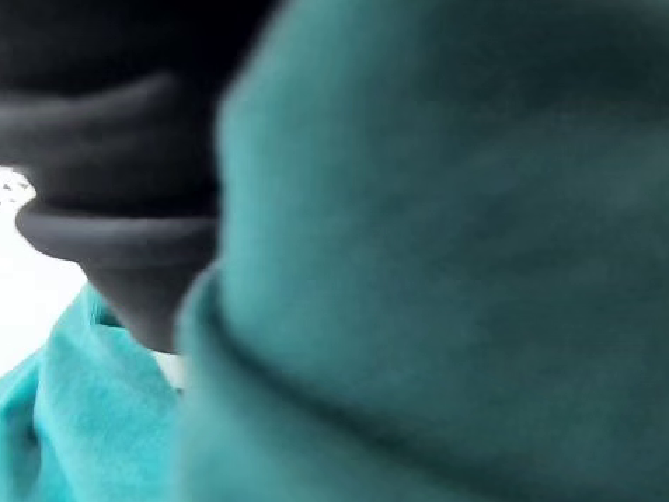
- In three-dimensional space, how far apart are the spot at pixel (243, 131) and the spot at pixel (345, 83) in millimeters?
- 14 millimetres
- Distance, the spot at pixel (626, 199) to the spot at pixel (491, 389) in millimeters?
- 26 millimetres
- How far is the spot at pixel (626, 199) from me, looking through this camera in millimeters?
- 46 millimetres
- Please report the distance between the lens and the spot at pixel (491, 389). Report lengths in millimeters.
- 43 millimetres
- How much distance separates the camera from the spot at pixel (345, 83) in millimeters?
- 47 millimetres
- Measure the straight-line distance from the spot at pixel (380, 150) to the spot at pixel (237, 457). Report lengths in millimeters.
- 37 millimetres
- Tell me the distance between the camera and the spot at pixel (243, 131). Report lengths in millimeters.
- 52 millimetres
